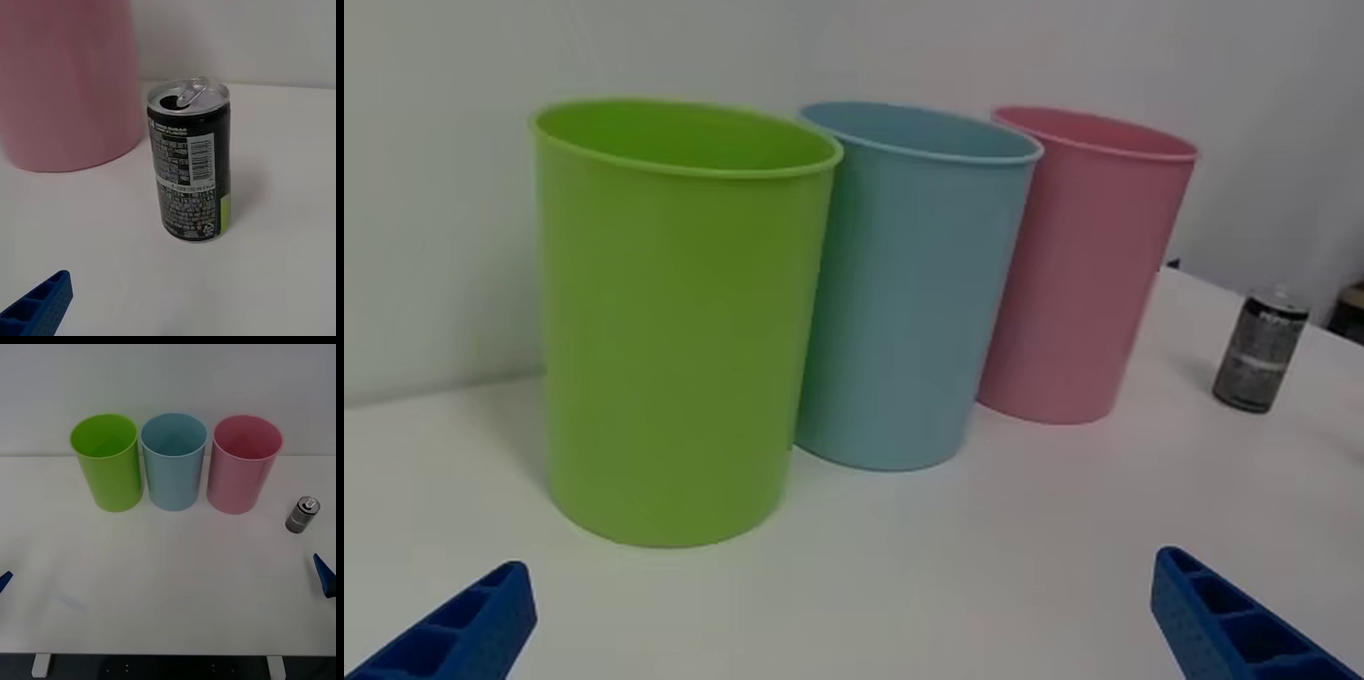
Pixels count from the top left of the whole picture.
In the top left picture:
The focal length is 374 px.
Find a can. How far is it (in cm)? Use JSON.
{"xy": [190, 159], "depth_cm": 22.6}
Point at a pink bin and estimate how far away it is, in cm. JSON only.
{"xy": [60, 17], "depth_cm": 27.7}
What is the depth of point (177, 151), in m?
0.22
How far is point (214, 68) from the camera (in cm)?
50.6
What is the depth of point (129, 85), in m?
0.35
